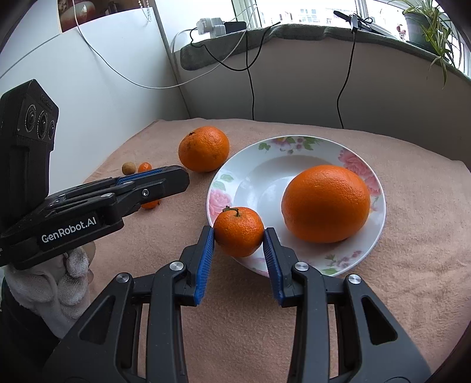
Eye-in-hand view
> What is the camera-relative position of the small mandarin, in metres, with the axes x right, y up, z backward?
0.002, -0.029, -0.113
